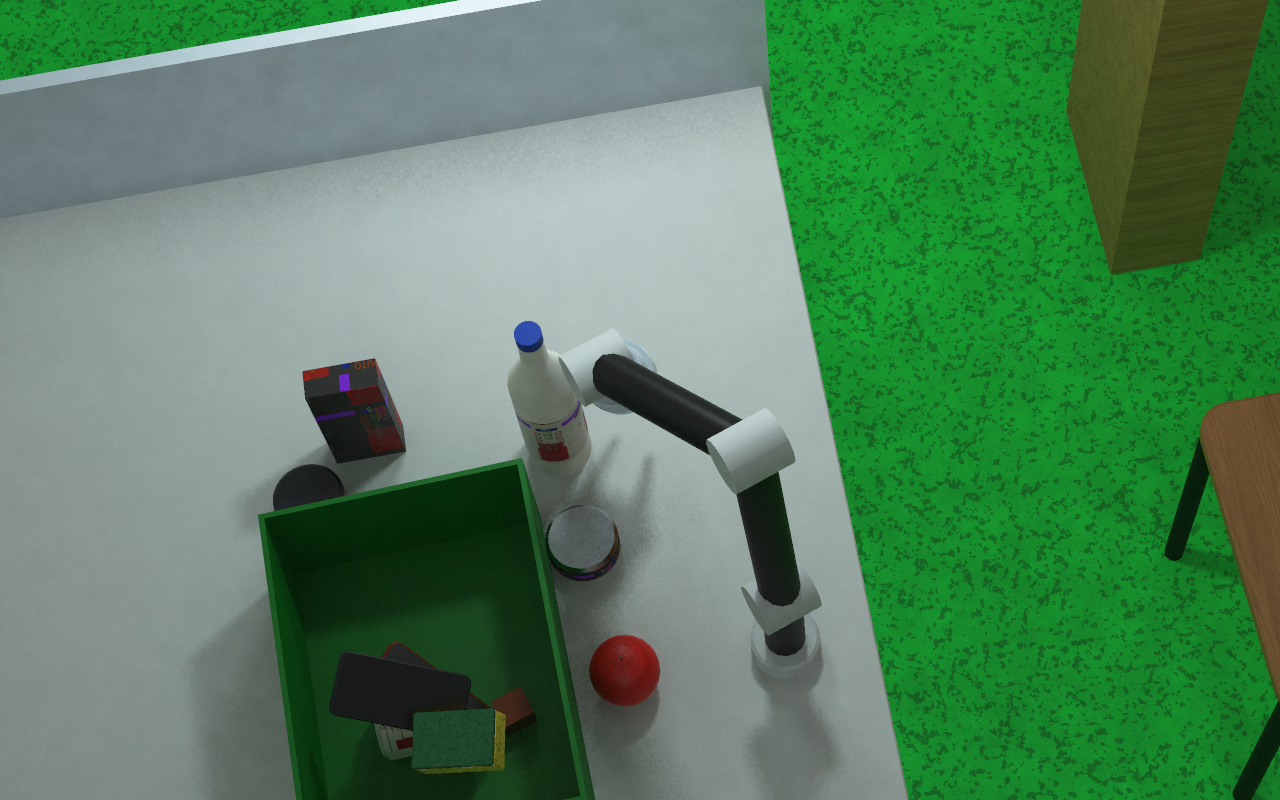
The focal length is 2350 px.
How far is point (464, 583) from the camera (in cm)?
273.9
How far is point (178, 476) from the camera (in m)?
2.833
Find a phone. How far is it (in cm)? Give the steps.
Pixel: (393, 690)
Edges: (334, 681), (465, 707)
Size in pixels = sqrt((465 - 334)^2 + (707 - 681)^2) = 134 px
Physical size ≈ 14.4 cm
Depth = focal length * physical size / size in pixels = 2350 * 14.4 / 134 = 252.5 cm
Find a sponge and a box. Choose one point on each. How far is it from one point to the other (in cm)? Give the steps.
Sponge: at (458, 741), depth ≈ 248.9 cm
Box: at (354, 410), depth ≈ 270.4 cm
Gap across the image ≈ 37.5 cm
Depth gap = 270.4 - 248.9 = 21.5 cm
Straight-line distance = sqrt(gap across the image^2 + depth gap^2) = sqrt(37.5^2 + 21.5^2) = 43.2 cm
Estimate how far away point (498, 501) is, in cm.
269.3
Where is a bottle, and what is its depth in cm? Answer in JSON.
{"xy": [547, 407], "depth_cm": 262.1}
